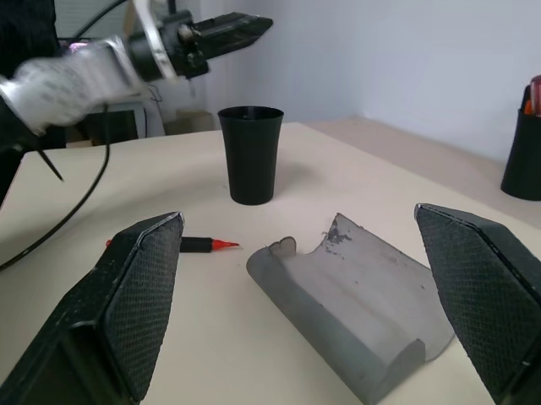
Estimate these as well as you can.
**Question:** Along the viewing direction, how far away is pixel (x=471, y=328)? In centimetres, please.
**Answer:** 7.4 cm

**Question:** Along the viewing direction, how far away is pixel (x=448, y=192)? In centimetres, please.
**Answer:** 47.6 cm

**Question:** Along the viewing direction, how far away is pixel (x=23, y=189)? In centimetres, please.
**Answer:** 45.7 cm

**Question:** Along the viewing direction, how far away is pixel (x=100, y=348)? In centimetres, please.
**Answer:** 5.8 cm

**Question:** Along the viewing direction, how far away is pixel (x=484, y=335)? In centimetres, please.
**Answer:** 7.0 cm

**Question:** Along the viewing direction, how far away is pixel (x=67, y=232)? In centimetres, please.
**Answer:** 36.6 cm

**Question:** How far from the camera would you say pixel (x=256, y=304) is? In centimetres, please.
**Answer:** 27.8 cm

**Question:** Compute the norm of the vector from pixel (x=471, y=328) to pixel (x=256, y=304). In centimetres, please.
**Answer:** 21.8 cm

